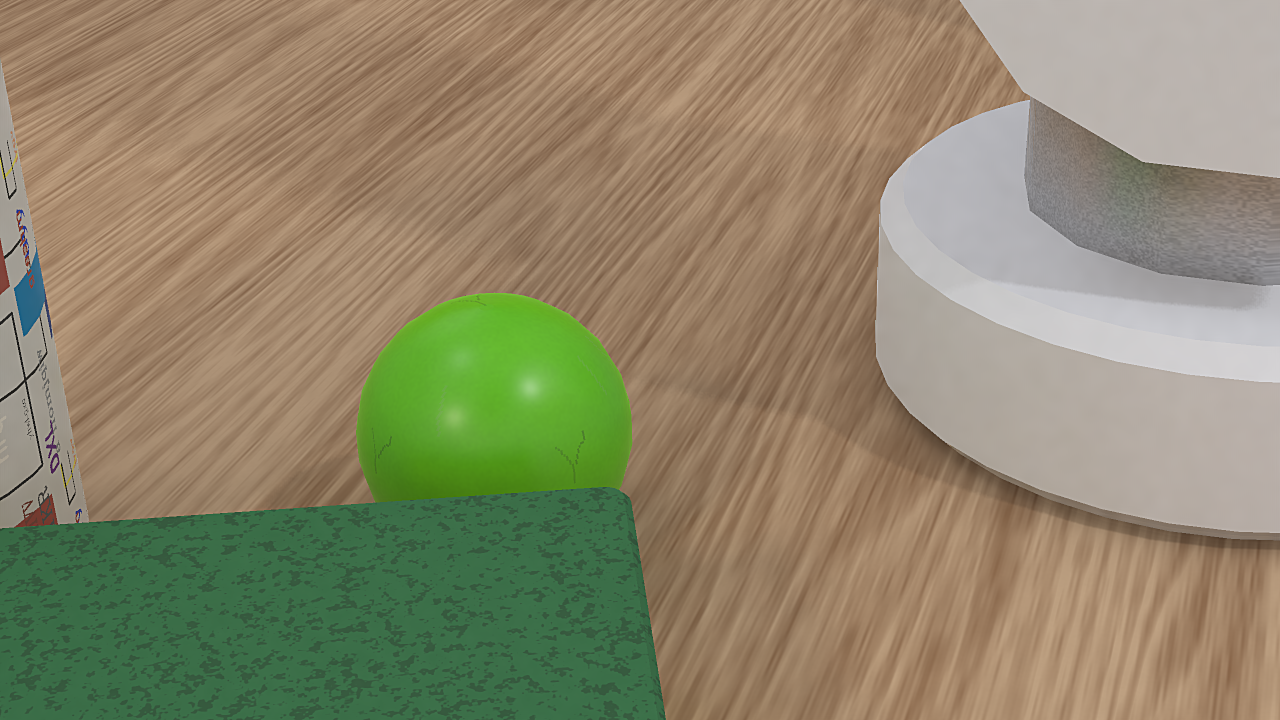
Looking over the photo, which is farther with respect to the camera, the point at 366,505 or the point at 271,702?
the point at 366,505

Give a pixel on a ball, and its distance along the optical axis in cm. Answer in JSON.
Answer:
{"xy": [492, 404], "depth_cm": 27.7}

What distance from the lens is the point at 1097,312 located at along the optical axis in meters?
0.300

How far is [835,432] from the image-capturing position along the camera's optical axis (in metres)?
0.338

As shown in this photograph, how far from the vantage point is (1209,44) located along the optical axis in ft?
0.907

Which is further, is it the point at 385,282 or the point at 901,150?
the point at 901,150

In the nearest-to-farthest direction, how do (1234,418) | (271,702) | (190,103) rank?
(271,702)
(1234,418)
(190,103)

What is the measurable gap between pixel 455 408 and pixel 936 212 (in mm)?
104

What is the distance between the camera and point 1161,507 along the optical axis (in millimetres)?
302

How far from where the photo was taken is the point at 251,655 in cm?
22.7

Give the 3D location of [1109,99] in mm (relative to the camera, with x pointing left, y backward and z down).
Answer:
(-71, -286, -39)

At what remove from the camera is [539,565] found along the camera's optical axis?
0.796ft

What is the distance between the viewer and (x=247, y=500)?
1.059 ft

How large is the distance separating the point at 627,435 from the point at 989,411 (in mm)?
63

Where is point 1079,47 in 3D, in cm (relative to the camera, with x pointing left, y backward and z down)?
(-6.6, -28.4, -4.7)

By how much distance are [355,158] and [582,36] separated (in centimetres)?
10.2

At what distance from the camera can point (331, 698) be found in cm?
22.0

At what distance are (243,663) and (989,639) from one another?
0.115 metres
